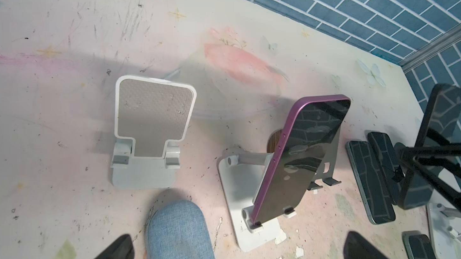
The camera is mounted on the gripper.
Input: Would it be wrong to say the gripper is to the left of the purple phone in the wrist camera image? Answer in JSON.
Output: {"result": "no"}
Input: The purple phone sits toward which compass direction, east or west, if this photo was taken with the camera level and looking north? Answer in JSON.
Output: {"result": "east"}
